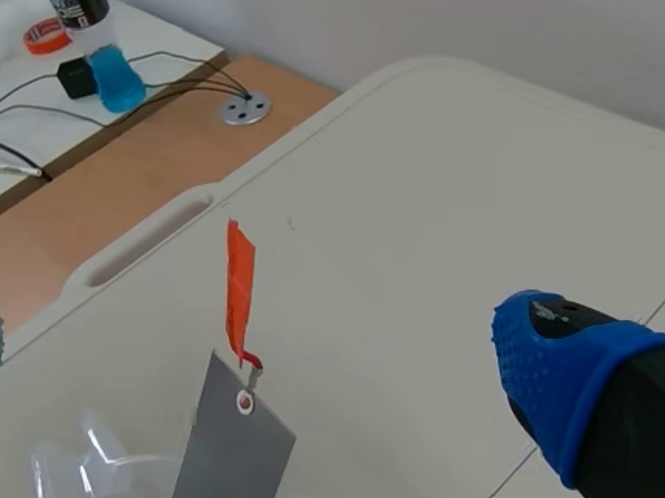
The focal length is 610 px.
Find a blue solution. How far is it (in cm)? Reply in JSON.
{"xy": [118, 84], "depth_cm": 88.5}
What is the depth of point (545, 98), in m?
0.42
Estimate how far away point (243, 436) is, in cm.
17.6
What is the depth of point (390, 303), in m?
0.34
